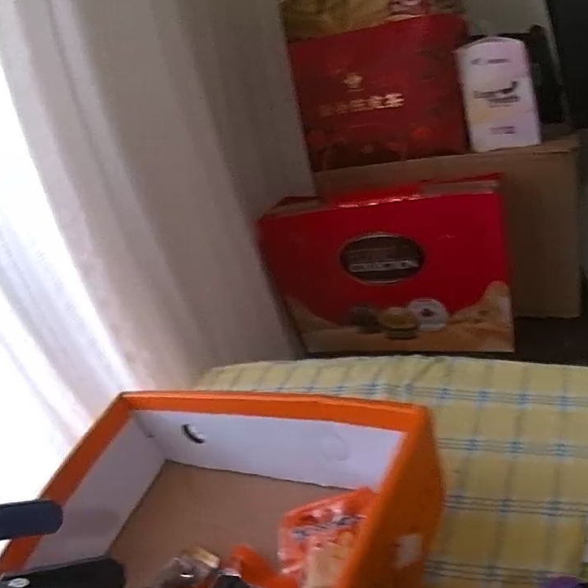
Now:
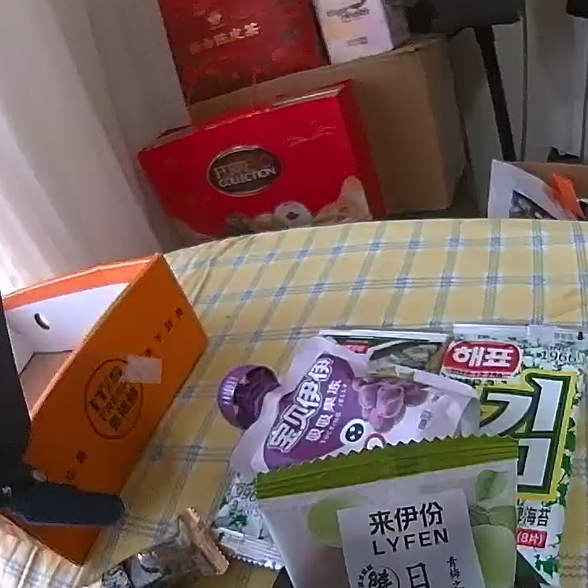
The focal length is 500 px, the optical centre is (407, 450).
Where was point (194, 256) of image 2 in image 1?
[380, 375]
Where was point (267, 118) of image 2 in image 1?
[416, 207]
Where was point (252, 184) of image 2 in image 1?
[388, 274]
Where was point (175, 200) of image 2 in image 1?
[294, 278]
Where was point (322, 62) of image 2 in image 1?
[466, 148]
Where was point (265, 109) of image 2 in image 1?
[414, 195]
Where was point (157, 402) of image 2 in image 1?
[409, 584]
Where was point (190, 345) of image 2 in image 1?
[435, 511]
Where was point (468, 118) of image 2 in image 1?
[582, 215]
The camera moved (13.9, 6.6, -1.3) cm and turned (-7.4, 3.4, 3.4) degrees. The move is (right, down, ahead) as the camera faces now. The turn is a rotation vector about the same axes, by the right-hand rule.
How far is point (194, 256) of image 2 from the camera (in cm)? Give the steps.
Match in image 1: (380, 375)
Lens distortion: too large to triangulate
Estimated depth ≈ 39.2 cm
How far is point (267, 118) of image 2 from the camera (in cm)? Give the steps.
Match in image 1: (416, 207)
Lens distortion: too large to triangulate
Estimated depth ≈ 51.9 cm
